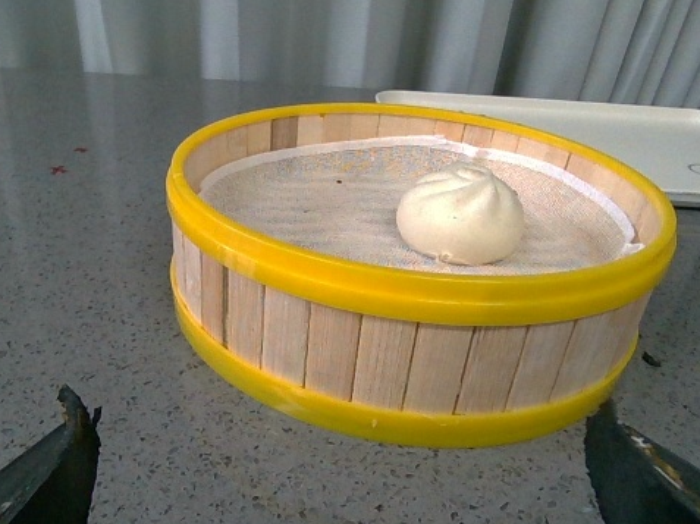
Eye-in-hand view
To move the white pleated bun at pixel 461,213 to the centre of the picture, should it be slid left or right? left
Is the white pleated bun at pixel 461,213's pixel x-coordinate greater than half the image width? yes
